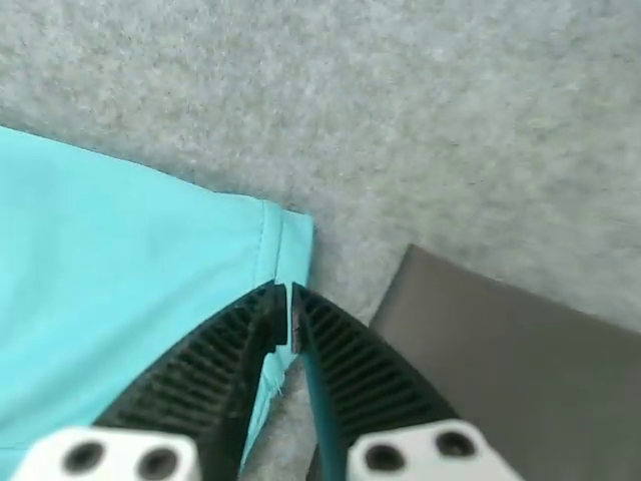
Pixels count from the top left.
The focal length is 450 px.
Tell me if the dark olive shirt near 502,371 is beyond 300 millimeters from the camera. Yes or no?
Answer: no
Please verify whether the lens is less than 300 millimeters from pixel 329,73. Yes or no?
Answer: yes
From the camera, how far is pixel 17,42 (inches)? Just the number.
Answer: 6.9
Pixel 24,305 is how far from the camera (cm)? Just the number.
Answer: 18.7
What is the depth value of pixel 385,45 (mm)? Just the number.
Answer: 190
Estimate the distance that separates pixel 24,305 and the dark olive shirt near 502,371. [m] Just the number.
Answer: 0.204
